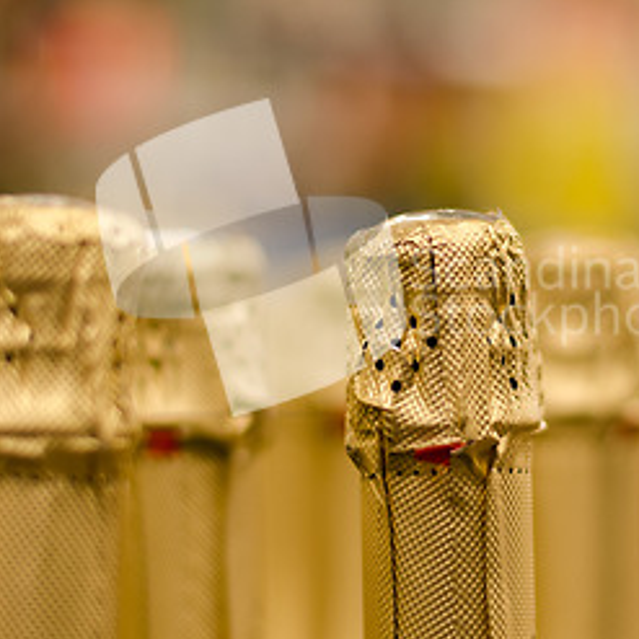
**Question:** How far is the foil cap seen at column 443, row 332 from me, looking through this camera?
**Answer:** approximately 0.376m

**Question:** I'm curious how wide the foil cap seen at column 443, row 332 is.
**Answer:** approximately 0.040m

